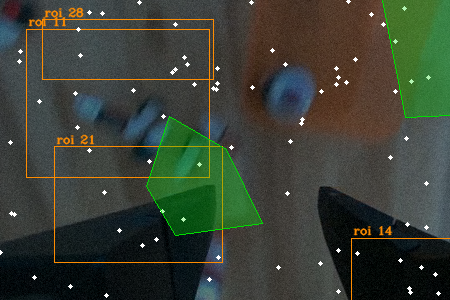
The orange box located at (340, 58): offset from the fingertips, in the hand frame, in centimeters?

Right by 7.7cm / up by 4.8cm / forward by 16.8cm

